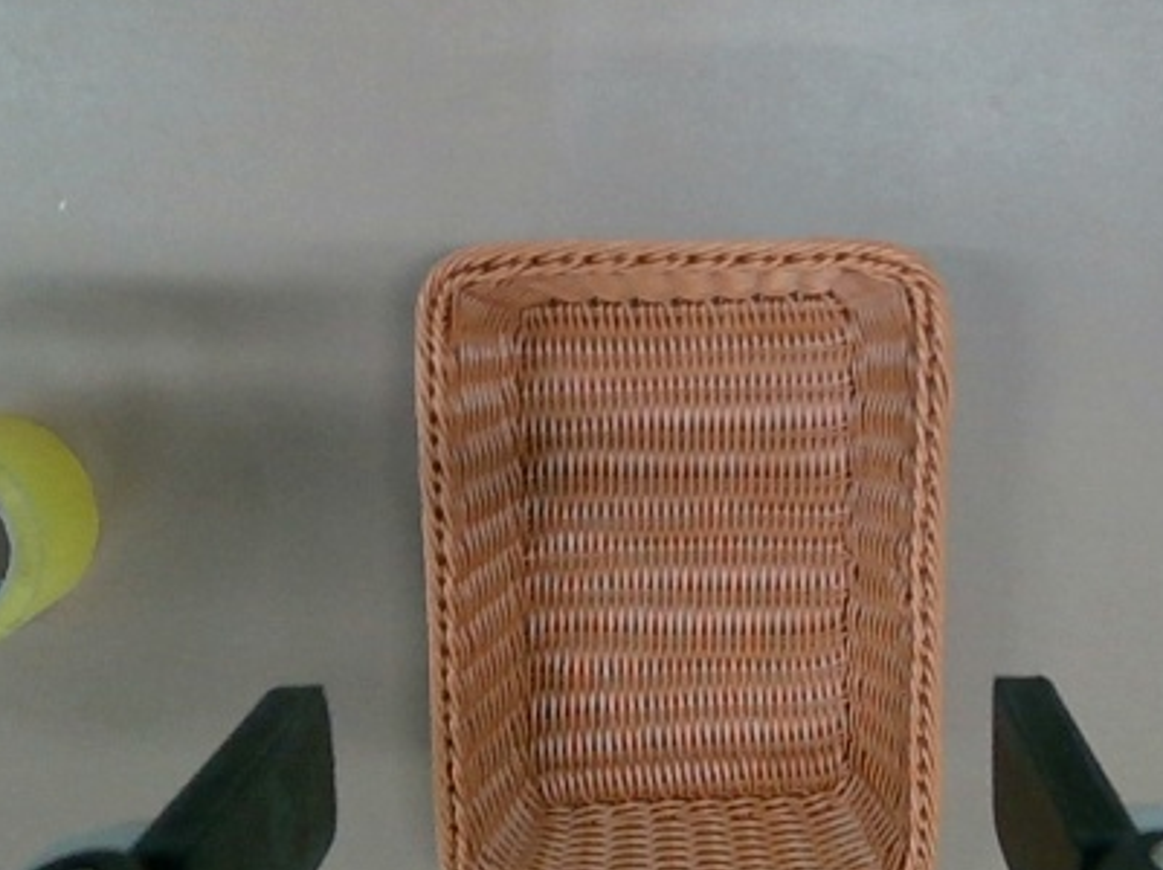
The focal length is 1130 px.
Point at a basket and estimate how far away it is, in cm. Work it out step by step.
Pixel: (683, 439)
Endpoints: (429, 588), (937, 583)
Size in the image = sqrt((937 - 429)^2 + (588 - 583)^2) = 508 px
Physical size: about 23.8 cm
Distance from the camera = focal length * physical size / size in the image = 1130 * 23.8 / 508 = 52.9 cm
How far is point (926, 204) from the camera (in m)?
0.562
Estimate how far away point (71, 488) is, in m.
0.561
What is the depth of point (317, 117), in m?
0.557
